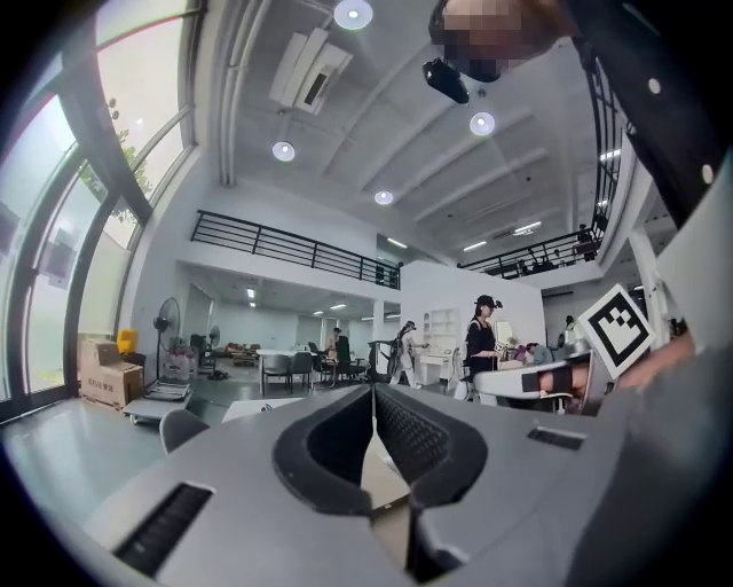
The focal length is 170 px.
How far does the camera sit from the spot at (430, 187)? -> Looks like 507.5 centimetres.
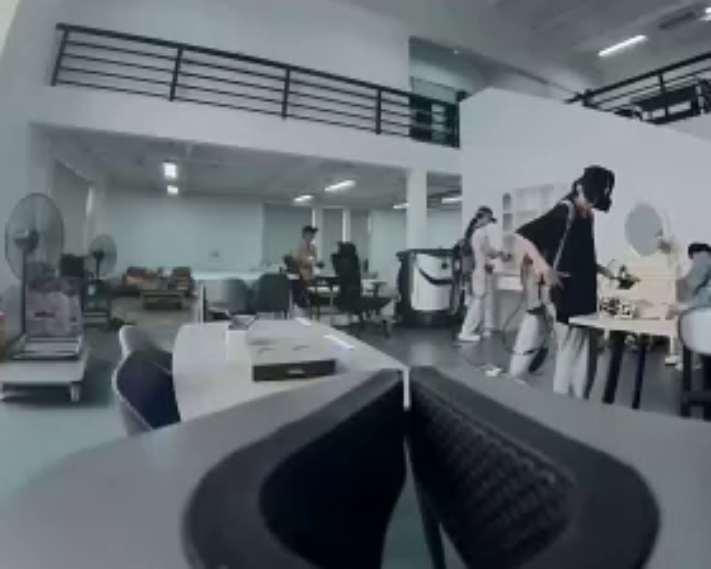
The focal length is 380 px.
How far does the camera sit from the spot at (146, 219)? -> Looks like 708.3 centimetres.
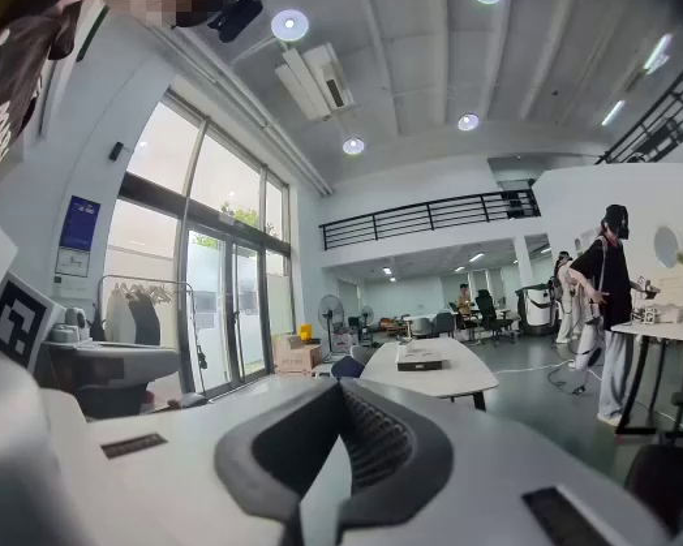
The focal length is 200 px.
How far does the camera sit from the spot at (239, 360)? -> Looks like 260.6 centimetres.
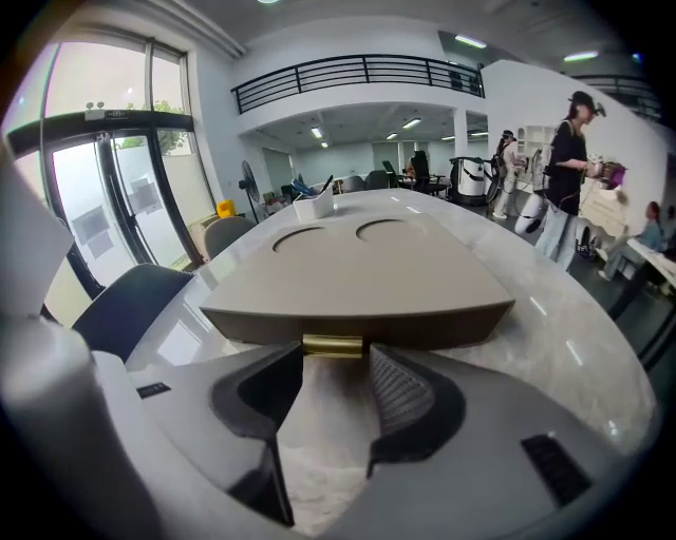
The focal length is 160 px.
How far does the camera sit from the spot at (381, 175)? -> Looks like 258.8 centimetres.
